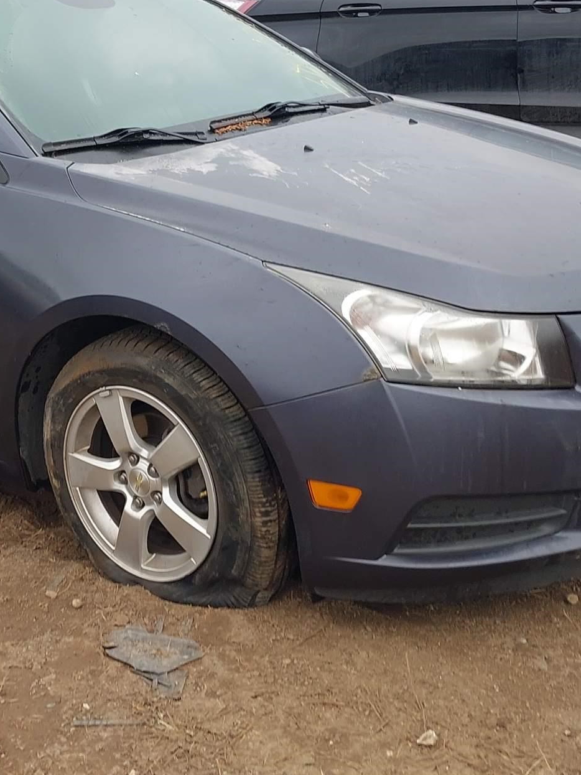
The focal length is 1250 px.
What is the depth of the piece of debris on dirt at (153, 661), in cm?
285.0
